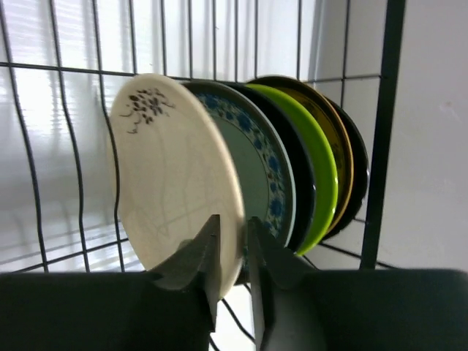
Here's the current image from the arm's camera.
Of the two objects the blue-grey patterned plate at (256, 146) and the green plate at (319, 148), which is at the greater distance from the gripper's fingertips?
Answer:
The green plate
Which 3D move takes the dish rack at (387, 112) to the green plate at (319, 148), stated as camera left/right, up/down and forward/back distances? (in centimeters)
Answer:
Left by 7.3 centimeters, down by 3.6 centimeters, back by 5.1 centimeters
